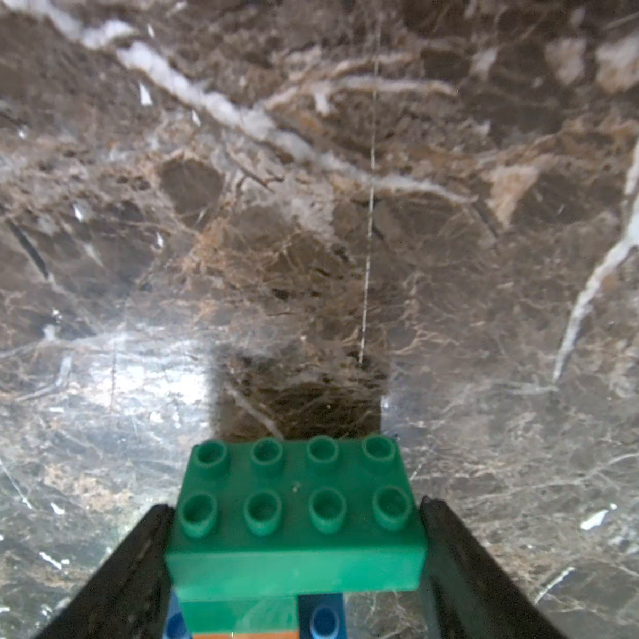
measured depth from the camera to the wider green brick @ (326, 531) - 9 cm
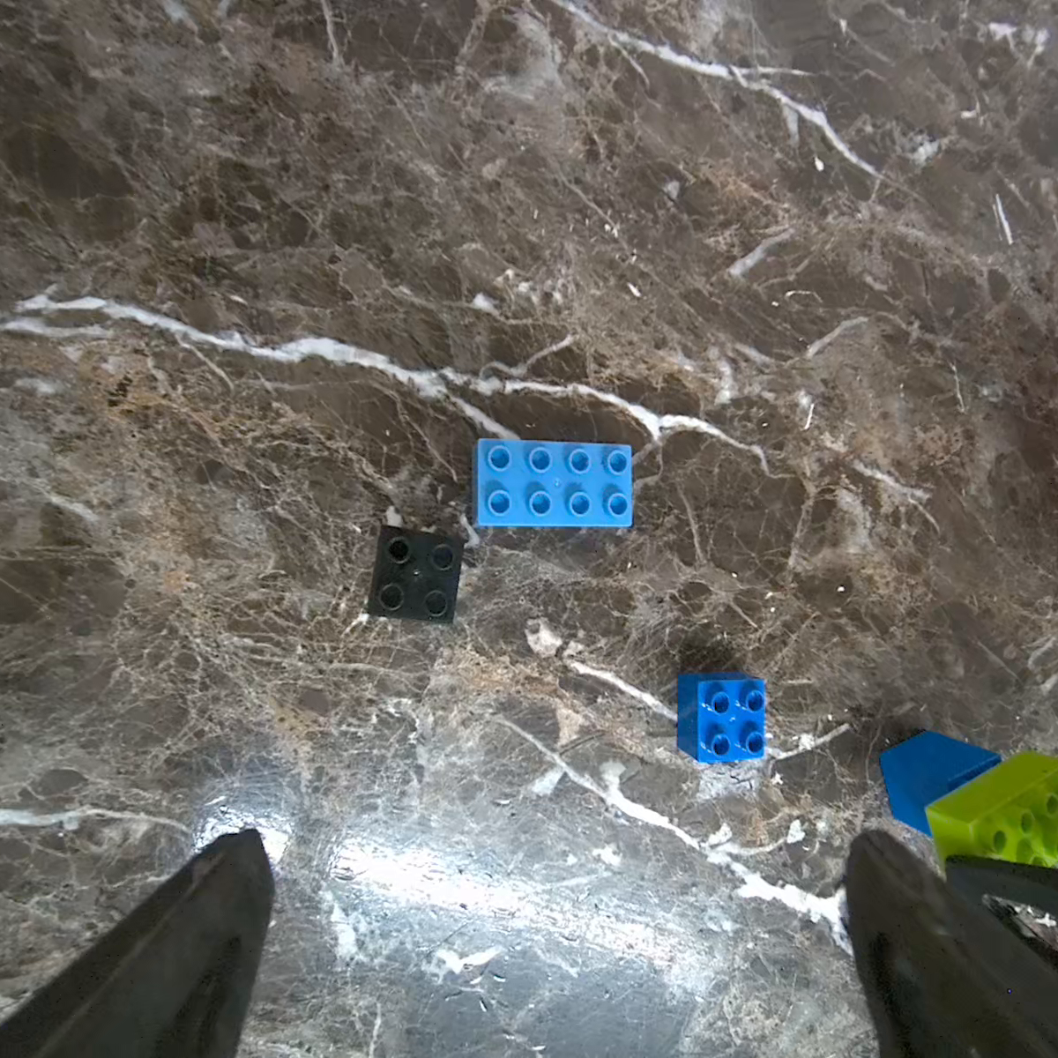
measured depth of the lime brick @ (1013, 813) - 23 cm
